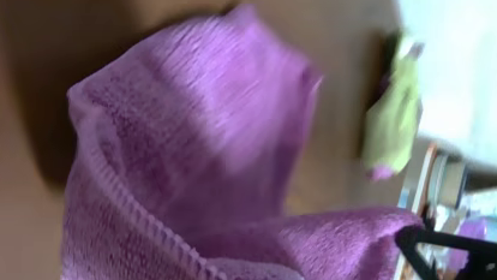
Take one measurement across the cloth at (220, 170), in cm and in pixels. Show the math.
Actual size ≈ 20.2 cm
Opposite edges: (70, 112), (392, 237)
Size in the image = √((392 - 70)² + (237 - 112)²) = 345 px
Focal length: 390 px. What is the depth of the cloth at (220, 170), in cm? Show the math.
Depth = focal length · actual size / size in the image = 390 · 20.2 / 345 = 22.8 cm
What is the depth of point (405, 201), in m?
1.261
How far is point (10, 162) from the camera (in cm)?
15.7
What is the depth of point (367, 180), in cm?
66.4
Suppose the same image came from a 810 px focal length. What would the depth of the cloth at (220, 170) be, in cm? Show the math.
Depth = focal length · actual size / size in the image = 810 · 20.2 / 345 = 47.4 cm
